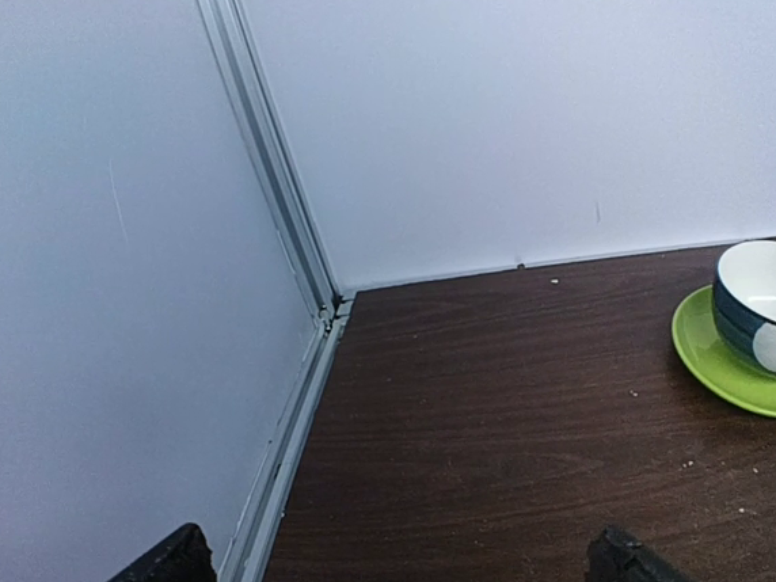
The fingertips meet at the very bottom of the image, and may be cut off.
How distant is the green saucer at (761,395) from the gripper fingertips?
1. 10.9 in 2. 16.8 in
1. 10.9 in
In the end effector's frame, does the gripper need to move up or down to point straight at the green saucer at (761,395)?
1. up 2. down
2. down
